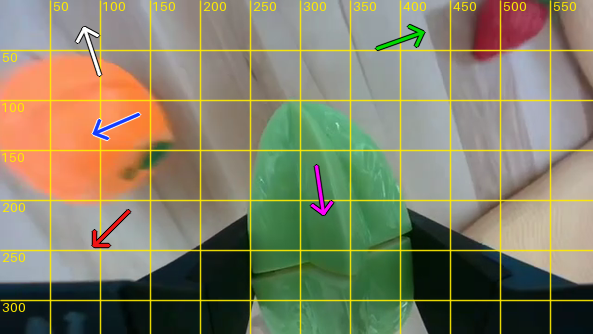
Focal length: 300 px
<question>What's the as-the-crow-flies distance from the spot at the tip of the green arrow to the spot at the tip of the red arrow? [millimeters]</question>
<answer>Roughly 200 millimeters in a straight line.</answer>
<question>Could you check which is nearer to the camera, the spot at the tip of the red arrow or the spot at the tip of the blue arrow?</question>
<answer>Should be the spot at the tip of the blue arrow.</answer>
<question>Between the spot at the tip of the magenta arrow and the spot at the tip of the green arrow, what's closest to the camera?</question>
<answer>That would be the spot at the tip of the magenta arrow.</answer>
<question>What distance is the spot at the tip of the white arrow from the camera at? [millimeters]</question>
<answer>I'd estimate 129 millimeters.</answer>
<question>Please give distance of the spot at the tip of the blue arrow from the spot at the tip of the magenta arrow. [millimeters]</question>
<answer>78 millimeters or so.</answer>
